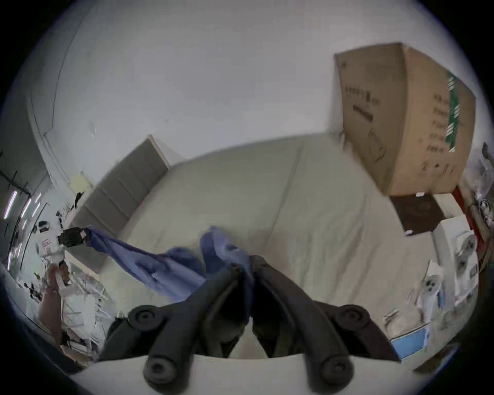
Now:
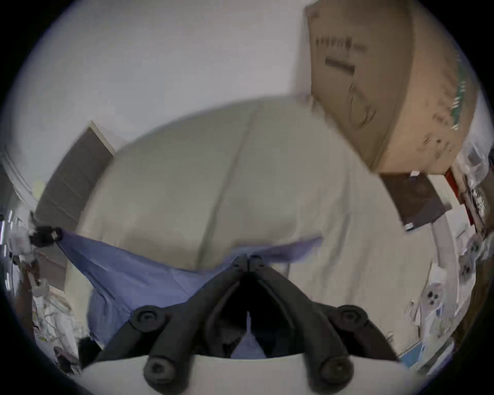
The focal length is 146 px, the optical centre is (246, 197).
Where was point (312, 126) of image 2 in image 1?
[342, 161]
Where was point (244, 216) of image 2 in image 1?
[296, 221]
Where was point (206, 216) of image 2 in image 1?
[270, 220]
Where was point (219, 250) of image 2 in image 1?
[280, 241]
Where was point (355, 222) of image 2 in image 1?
[367, 227]
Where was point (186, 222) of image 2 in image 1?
[255, 223]
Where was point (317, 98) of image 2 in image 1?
[347, 136]
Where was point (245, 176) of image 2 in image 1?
[296, 196]
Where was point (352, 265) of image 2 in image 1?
[365, 253]
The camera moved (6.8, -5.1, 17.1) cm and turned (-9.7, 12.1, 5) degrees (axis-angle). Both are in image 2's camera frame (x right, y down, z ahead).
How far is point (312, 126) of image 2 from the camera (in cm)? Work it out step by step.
Match in image 1: (342, 161)
Lens distortion: too large to triangulate
Depth by eye ~ 43.1 cm
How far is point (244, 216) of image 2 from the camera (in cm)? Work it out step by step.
Match in image 1: (296, 221)
Lens distortion: small
Without the rotation = (296, 221) rotated by (9.7, -12.1, -5) degrees = (264, 193)
Parallax in y = 193 - 216 = -23 px
Pixels from centre = 193 - 197 = -4 px
Depth = (focal length * move down - pixels from centre * move ahead) / parallax = (146 * (-5.1) - (-4) * 17.1) / (-23) = (-744.6 - (-68.4)) / (-23) = -676.2 / (-23) = 29.4 cm
